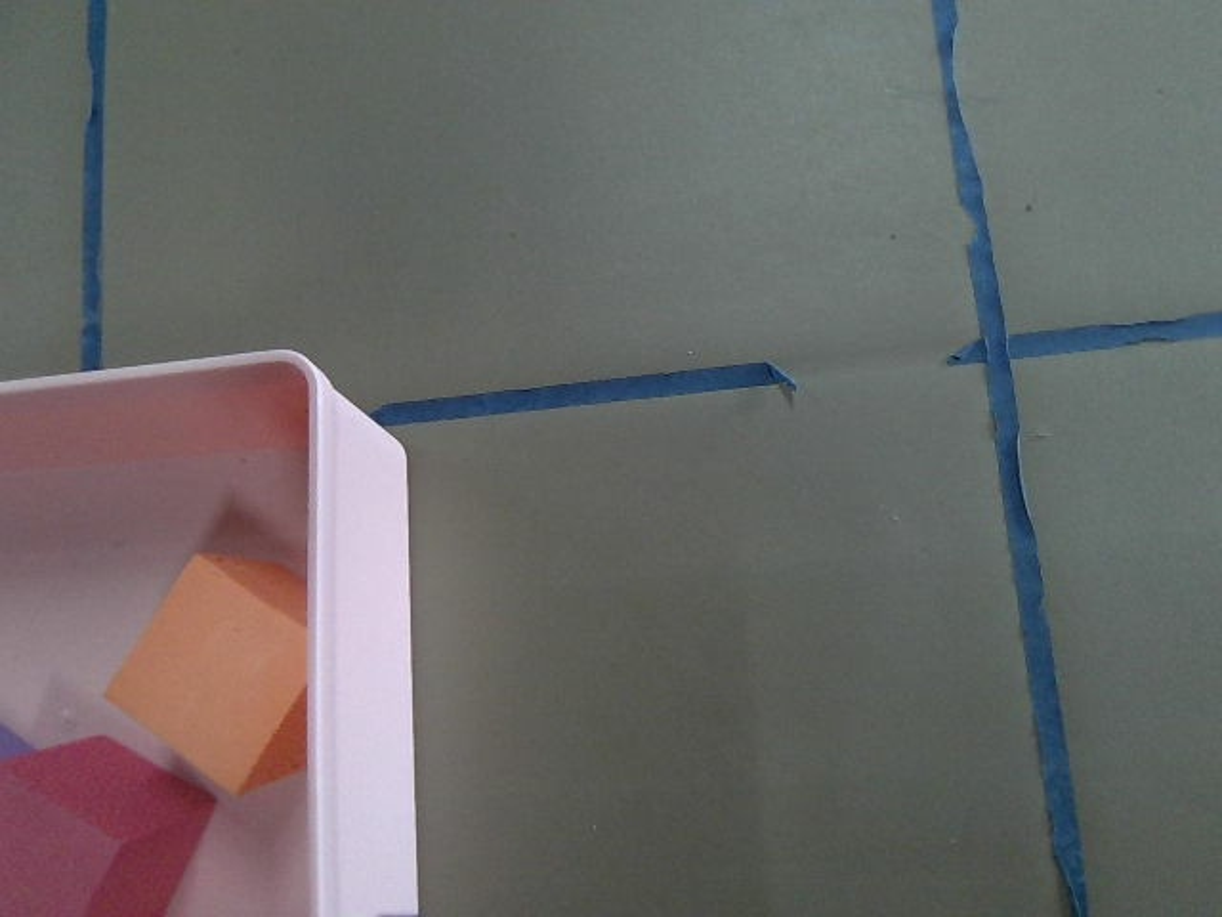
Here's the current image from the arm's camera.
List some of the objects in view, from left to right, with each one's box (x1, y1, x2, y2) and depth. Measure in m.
1. pink plastic bin: [0, 352, 418, 917], 0.394 m
2. purple block: [0, 737, 214, 917], 0.311 m
3. purple block: [0, 724, 34, 760], 0.373 m
4. blue tape strip: [80, 0, 107, 371], 0.419 m
5. orange cube: [105, 554, 307, 795], 0.312 m
6. blue tape strip: [372, 363, 796, 426], 0.369 m
7. blue tape strip: [934, 0, 1088, 917], 0.342 m
8. blue tape strip: [947, 311, 1222, 365], 0.355 m

